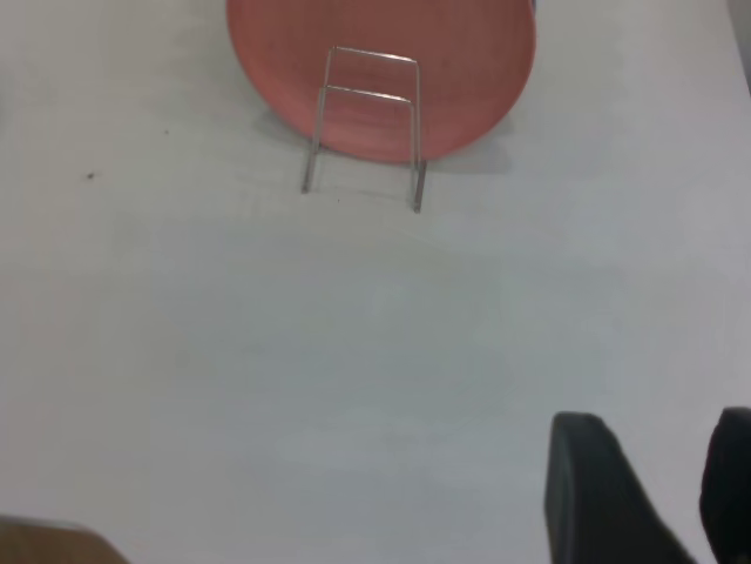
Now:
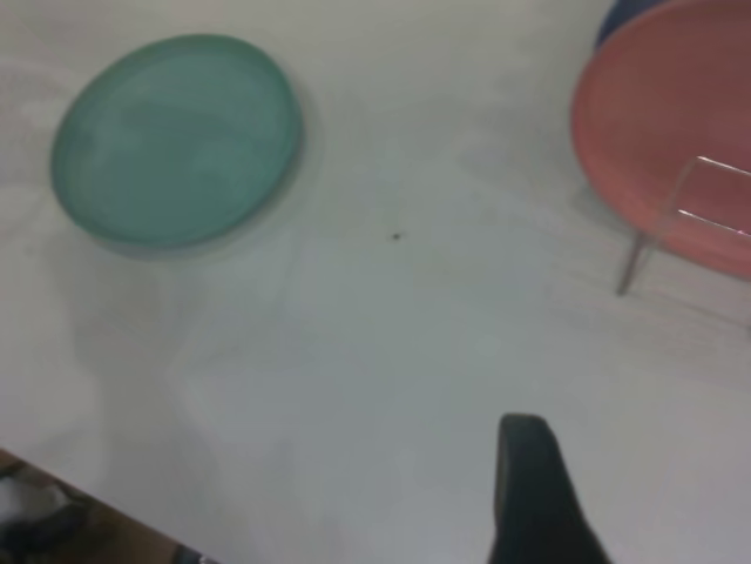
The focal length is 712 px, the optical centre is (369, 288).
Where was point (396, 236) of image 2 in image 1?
[90, 176]
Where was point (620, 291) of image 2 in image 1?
[304, 189]
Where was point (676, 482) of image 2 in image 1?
[371, 323]
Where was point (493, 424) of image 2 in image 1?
[213, 314]
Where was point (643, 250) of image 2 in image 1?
[317, 157]
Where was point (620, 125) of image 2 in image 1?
[276, 46]
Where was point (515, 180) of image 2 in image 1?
[200, 114]
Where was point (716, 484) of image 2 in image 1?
[401, 317]
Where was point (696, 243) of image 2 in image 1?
[356, 142]
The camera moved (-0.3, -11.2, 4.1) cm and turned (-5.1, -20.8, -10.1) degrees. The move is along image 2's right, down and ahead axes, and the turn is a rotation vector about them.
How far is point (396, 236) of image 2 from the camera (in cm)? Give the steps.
Match in image 1: (90, 176)
Lens distortion: small
With the camera's turn undone = (90, 176) rotated by (5.1, 20.8, 10.1) degrees = (386, 96)
Disparity in y = 96 - 236 = -140 px
Pixels from centre = 96 - 288 = -192 px
Depth = (focal length × move down - pixels from centre × move ahead) / disparity = (712 × (-11.2) - (-192) × 4.1) / (-140) = (-7974.4 - (-787.2)) / (-140) = -7187.2 / (-140) = 51.3 cm
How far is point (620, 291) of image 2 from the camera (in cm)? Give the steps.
Match in image 1: (304, 189)
Lens distortion: small
With the camera's turn undone = (304, 189) rotated by (5.1, 20.8, 10.1) degrees = (593, 131)
Disparity in y = 131 - 291 = -160 px
Pixels from centre = 131 - 288 = -157 px
Depth = (focal length × move down - pixels from centre × move ahead) / disparity = (712 × (-11.2) - (-157) × 4.1) / (-160) = (-7974.4 - (-643.7)) / (-160) = -7330.7 / (-160) = 45.8 cm
